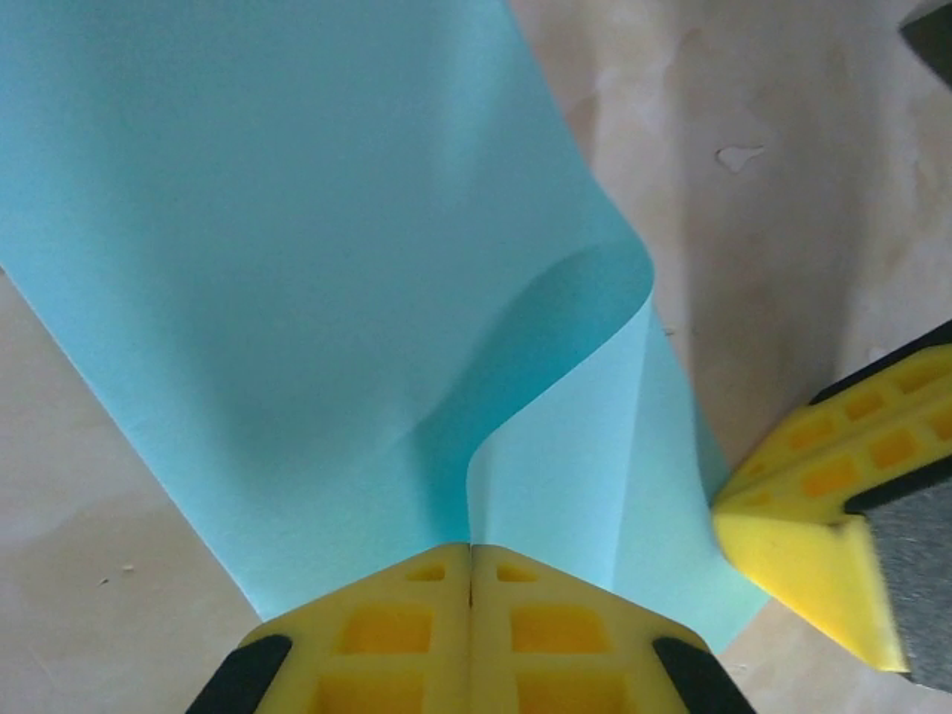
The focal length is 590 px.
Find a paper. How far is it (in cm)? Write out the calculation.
Location: (316, 237)
Opposite edges: (45, 323), (655, 323)
Apparent size = 655 - 45 = 610 px
Physical size ~ 11.2 cm
Distance = focal length * physical size / apparent size = 590 * 11.2 / 610 = 10.8 cm
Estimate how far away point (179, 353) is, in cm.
9.0
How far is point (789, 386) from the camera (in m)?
0.147
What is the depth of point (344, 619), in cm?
6.9
